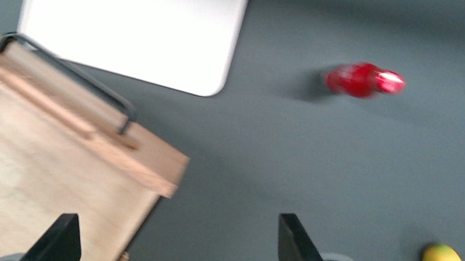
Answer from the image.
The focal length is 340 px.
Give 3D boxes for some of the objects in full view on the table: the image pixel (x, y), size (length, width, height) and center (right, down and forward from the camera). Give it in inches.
1. red bottle: [361, 80], [1.8, 1.8, 7.3], [7.0, -3.0, 20.5] in

